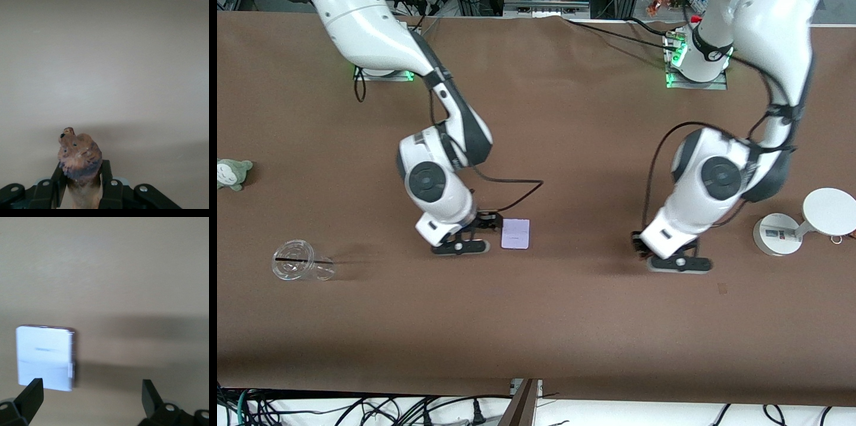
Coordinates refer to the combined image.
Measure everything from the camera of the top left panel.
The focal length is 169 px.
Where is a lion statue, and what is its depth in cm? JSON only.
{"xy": [79, 161], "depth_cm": 11.7}
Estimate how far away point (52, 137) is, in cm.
31.1
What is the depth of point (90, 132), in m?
0.315
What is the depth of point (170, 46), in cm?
32.2
